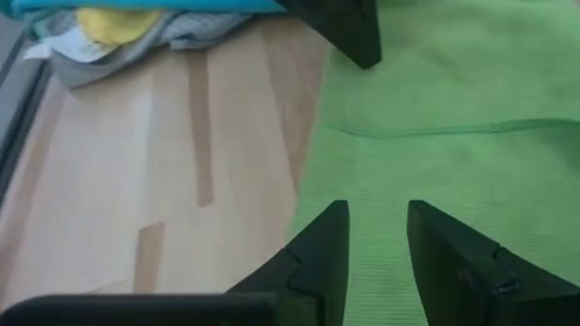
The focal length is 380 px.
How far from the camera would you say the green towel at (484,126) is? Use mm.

187 millimetres

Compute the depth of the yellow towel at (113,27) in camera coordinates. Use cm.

29.5 centimetres

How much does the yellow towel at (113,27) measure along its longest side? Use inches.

2.2 inches

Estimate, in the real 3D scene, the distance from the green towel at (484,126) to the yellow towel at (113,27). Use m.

0.285 metres

